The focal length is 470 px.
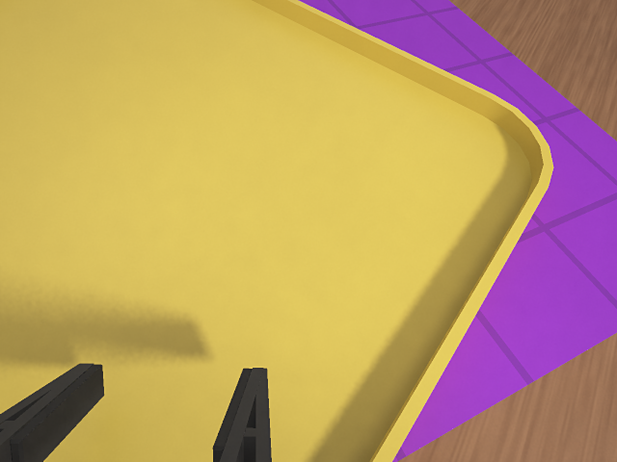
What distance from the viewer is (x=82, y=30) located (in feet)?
0.699

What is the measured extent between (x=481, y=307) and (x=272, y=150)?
0.307ft

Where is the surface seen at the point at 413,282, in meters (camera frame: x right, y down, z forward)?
(0.034, 0.017, 0.151)

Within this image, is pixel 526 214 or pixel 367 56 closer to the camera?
pixel 526 214

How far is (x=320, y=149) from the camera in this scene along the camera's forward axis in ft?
0.599

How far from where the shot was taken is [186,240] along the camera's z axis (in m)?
0.152

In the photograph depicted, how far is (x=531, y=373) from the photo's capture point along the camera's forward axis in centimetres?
14.0

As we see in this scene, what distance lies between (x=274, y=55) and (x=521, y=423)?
0.578 feet

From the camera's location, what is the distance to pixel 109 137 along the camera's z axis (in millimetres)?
176

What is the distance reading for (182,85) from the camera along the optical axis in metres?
0.197

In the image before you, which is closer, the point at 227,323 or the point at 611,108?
the point at 227,323

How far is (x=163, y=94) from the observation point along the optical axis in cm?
19.3

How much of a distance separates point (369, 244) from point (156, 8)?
16.4 cm

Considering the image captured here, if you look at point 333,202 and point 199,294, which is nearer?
point 199,294

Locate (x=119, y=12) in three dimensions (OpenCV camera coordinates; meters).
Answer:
(-0.091, -0.105, 0.225)

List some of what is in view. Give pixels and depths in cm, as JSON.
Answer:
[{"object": "tray", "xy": [244, 220], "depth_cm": 15.9}]

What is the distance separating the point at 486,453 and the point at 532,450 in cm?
1.3

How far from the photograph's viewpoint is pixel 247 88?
200mm
